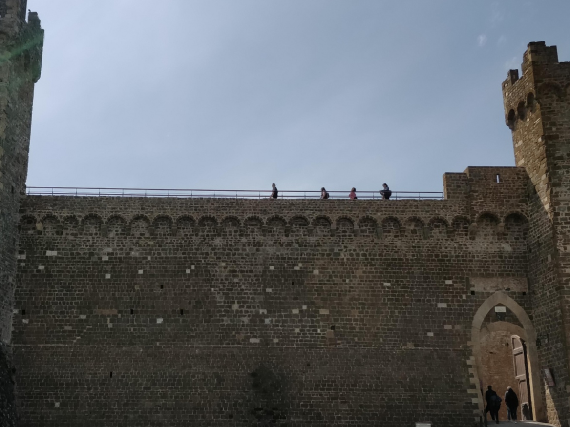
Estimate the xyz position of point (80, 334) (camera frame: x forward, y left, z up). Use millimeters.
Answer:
(22272, 6736, -3974)

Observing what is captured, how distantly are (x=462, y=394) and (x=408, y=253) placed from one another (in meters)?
5.04

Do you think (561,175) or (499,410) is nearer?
(561,175)

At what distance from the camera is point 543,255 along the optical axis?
926 inches

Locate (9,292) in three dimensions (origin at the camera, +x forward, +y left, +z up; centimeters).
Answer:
(2219, 907, -259)

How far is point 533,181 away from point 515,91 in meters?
3.43

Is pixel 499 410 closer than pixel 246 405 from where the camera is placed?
No

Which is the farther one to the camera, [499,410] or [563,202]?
[499,410]

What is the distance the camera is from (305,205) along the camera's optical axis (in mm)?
24543

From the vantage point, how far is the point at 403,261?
956 inches

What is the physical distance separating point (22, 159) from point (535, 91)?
57.9 feet

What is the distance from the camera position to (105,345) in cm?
2219

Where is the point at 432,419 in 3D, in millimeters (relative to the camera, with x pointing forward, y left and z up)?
(22155, -4688, -6569)

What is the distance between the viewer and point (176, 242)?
23740 millimetres

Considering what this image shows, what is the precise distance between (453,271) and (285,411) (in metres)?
7.60

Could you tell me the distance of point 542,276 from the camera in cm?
2347

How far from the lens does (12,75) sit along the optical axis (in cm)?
2327

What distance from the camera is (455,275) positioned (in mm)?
24255

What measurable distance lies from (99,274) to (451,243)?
1220cm

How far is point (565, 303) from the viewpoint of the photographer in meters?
22.2

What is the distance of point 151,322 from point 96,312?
186 centimetres
